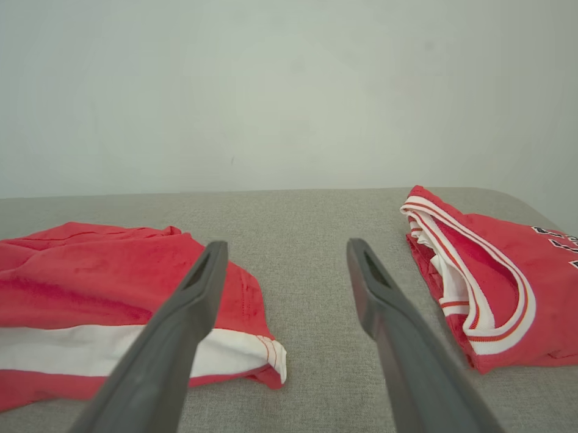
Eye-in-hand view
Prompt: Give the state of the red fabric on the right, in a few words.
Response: Loosely folded over

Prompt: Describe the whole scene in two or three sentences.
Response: Two red and white pieces of fabric, which look like clothing, lie on a grey surface, one on the left and one on the right. A pale, plain wall rises behind the surface. Two dark gripper fingers reach in from the bottom of the view.

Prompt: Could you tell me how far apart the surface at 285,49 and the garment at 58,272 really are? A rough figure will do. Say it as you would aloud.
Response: Fifty-three centimetres

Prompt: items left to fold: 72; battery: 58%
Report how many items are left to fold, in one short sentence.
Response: There are 72 items left to fold.

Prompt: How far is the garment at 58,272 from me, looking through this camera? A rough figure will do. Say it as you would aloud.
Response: Twenty-two centimetres

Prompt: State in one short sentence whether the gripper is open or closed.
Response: The gripper is open.

